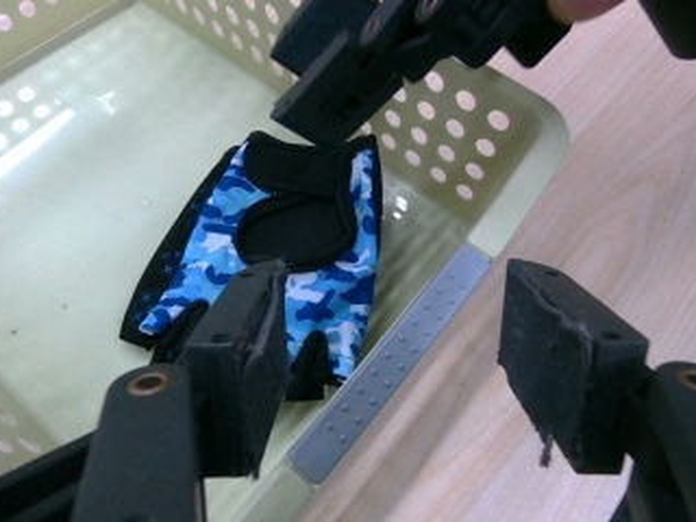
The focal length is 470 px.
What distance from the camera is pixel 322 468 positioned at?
0.114 meters

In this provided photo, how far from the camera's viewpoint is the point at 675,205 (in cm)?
24.5

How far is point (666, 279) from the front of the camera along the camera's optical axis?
22.7cm

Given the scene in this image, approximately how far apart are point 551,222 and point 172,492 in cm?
23.0

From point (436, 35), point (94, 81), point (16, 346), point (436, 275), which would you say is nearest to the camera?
point (436, 35)

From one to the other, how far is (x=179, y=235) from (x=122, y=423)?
165 mm

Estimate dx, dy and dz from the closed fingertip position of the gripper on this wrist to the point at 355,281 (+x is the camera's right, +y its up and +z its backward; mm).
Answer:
(-9, -1, -81)

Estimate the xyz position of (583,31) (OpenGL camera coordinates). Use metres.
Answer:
(0.153, 0.149, -0.300)

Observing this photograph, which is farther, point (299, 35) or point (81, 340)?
point (81, 340)

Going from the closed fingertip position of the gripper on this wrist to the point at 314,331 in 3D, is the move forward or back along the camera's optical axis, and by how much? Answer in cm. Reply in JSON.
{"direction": "forward", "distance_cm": 7.2}

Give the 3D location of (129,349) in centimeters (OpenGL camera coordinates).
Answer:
(-9.5, -3.8, -20.7)

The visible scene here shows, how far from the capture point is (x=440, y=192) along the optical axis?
0.231 m

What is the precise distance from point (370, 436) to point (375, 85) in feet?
0.447

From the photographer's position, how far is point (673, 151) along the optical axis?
261 millimetres

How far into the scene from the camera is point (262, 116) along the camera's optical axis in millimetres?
264

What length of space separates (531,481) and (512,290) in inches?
5.16

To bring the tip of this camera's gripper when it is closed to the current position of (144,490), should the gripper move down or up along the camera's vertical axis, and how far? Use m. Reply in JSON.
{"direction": "down", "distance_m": 0.017}

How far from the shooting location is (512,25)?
0.362ft

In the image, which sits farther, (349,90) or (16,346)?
(16,346)

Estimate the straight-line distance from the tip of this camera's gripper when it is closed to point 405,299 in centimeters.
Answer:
10.6

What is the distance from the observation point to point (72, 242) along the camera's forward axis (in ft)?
0.751

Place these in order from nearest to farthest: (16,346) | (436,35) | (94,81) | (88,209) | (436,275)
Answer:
(436,35) < (436,275) < (16,346) < (88,209) < (94,81)

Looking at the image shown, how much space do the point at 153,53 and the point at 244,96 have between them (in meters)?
0.066

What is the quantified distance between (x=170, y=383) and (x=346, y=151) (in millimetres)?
157

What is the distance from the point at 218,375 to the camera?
7.2cm

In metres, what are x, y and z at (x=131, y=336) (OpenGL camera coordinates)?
(-0.091, -0.032, -0.200)
